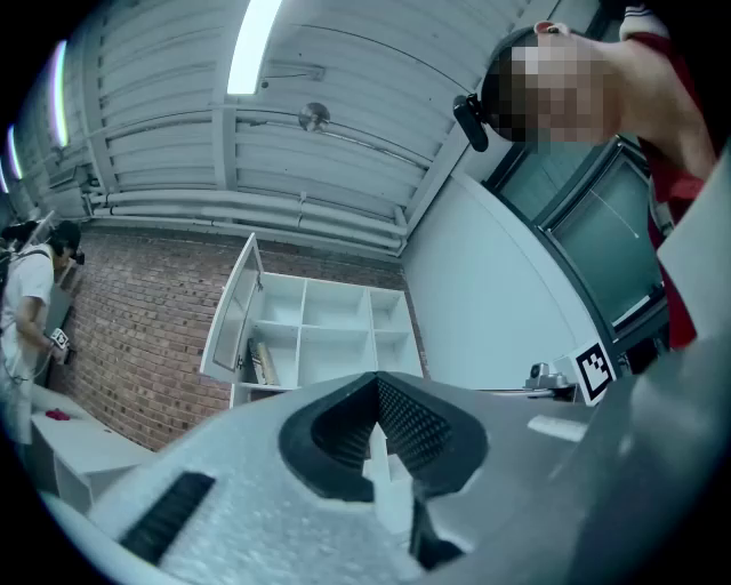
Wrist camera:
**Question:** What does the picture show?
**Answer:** A fisheye view past a gripper shows a room with a brick wall, a white shelving cabinet with an open door, and two people wearing head-mounted gear.

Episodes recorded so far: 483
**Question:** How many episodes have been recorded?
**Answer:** So far, 483 episodes have been recorded.

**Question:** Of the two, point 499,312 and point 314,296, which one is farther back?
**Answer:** point 314,296

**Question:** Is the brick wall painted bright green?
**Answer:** No, it's reddish-brown.

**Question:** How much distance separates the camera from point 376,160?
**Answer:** around 1326 mm

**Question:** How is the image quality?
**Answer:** The view has strong fisheye distortion with dark corners and a cool blue-green tint.

